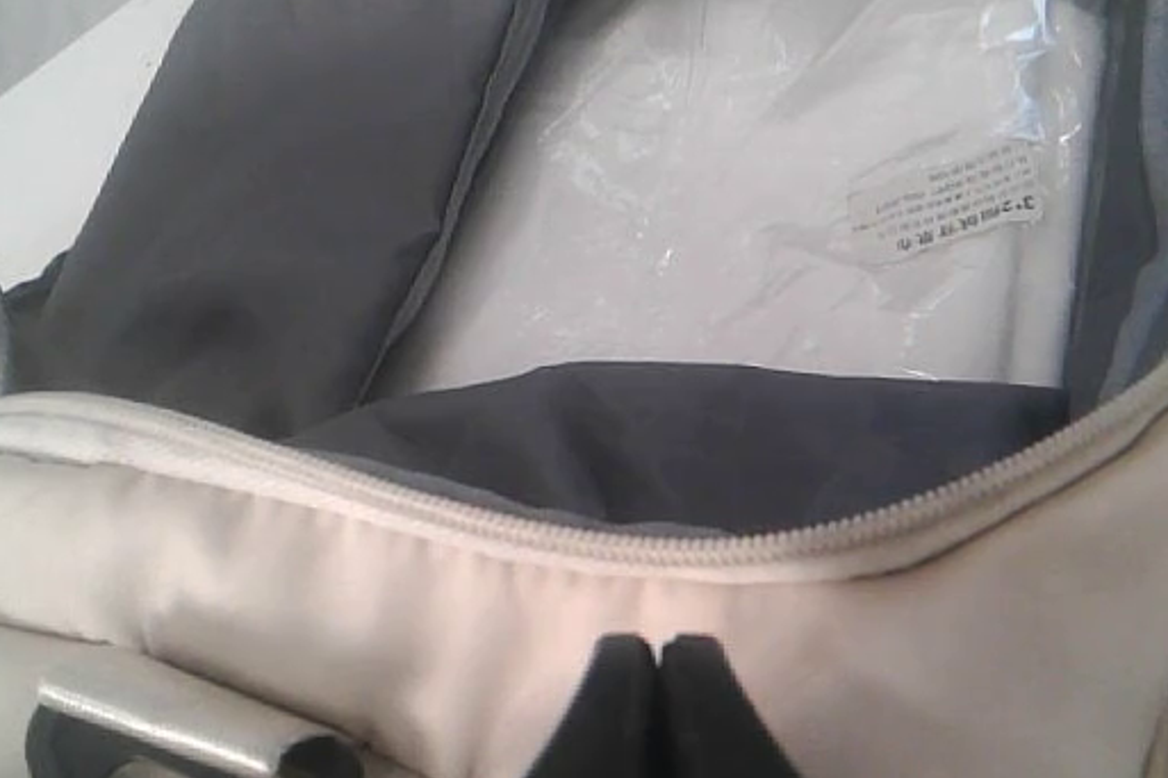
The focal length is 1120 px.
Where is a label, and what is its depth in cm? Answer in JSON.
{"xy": [930, 208], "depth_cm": 30.3}
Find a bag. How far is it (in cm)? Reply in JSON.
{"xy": [349, 651], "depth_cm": 14.8}
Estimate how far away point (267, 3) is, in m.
0.368
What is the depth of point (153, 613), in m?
0.155
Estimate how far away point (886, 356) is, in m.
0.283
